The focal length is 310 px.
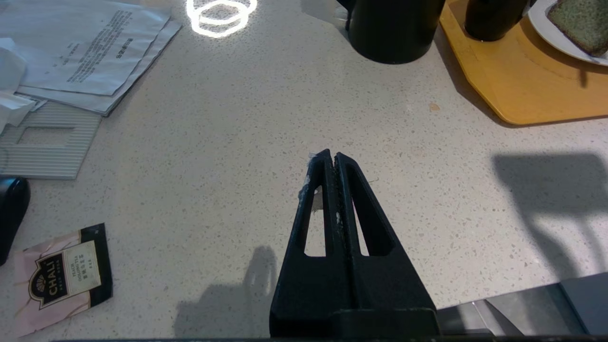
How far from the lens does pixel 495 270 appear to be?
1.058 ft

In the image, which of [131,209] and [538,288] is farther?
[131,209]

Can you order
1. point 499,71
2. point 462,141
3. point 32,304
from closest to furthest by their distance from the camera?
point 32,304
point 462,141
point 499,71

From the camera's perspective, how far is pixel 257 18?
1.714 feet

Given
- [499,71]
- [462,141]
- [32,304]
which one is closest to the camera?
[32,304]

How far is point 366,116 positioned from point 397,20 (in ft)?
0.431

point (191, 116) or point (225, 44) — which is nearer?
point (191, 116)

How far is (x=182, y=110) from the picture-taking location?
0.428m

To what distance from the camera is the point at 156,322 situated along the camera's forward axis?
0.304 m

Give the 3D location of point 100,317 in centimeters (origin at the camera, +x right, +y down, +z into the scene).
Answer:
(-20.4, 14.3, 30.6)

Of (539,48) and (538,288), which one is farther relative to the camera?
(539,48)

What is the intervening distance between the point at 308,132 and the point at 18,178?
357mm

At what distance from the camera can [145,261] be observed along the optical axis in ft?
1.088

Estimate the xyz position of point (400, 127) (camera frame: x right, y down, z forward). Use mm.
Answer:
(128, -64, 411)

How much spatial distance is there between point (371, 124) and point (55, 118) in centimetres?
42.9

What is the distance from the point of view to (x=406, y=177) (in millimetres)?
375

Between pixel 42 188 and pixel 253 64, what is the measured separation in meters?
0.320

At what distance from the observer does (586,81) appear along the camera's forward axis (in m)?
0.440

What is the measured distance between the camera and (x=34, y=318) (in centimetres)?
30.5

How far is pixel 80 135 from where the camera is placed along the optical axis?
0.404 meters

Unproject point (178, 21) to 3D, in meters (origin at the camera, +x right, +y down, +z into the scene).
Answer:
(-0.213, -0.262, 0.521)

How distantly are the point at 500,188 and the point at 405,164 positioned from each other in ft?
0.375

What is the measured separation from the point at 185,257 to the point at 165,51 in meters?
0.335
